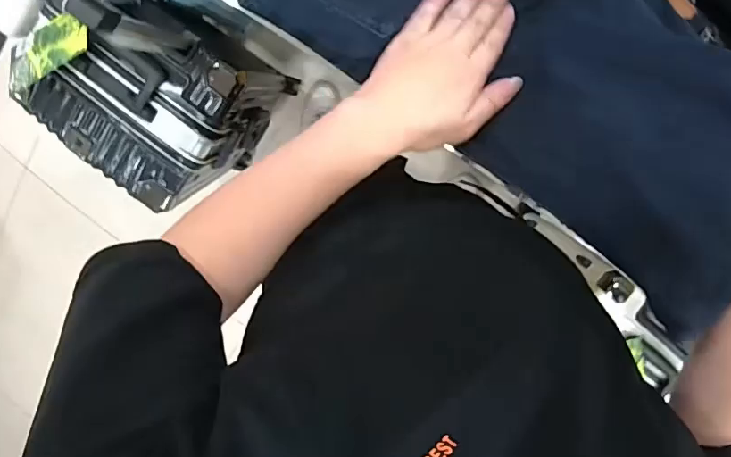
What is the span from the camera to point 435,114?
0.42 meters

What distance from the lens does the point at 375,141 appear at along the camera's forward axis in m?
0.41

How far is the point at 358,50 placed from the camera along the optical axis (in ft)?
1.47

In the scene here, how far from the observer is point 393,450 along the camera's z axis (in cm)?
20.4

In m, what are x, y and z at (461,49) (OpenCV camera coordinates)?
(0.077, -0.148, 0.433)

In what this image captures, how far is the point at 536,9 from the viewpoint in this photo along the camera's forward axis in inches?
16.86

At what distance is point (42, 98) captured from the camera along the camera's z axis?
2.524ft

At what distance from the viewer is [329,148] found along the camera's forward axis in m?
0.40

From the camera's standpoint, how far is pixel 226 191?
0.40 m

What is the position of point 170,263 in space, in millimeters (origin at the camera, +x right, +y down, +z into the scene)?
(-131, 24, 351)

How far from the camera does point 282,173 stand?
401mm
